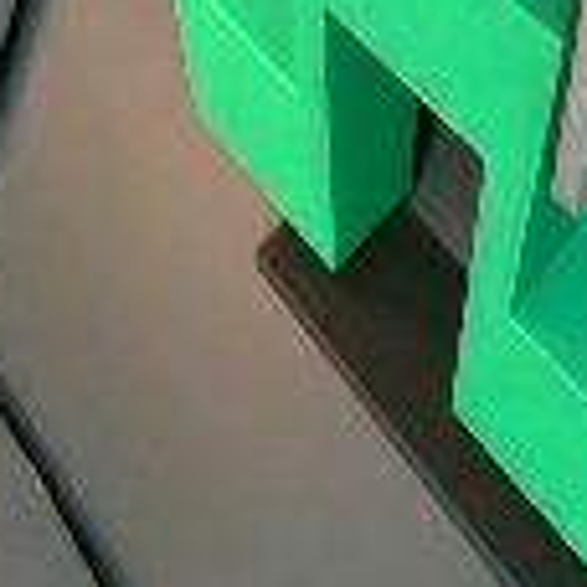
does the camera sit more than 15 inches from point (x=321, y=414)
Write 1 for yes and 0 for no. 0
Point (x=321, y=223) — depth? Measured from the camera, point (x=321, y=223) is 8.1 inches away.
Compute the depth of point (x=167, y=146) in camera coordinates. Seen from the camera, point (x=167, y=146) lies at a depth of 11.6 inches.
What's the distance between point (x=12, y=558) and point (x=167, y=146)? The direct distance between point (x=12, y=558) and point (x=167, y=146) works out to 5.5 inches.
Work out how far point (x=419, y=280) is from point (x=321, y=414). The vector from point (x=419, y=280) to point (x=321, y=414) has a length of 2.4 inches.
Pick the nearer of point (x=507, y=337) and point (x=12, y=558). The nearer to the camera, of point (x=507, y=337) and point (x=12, y=558), is point (x=507, y=337).
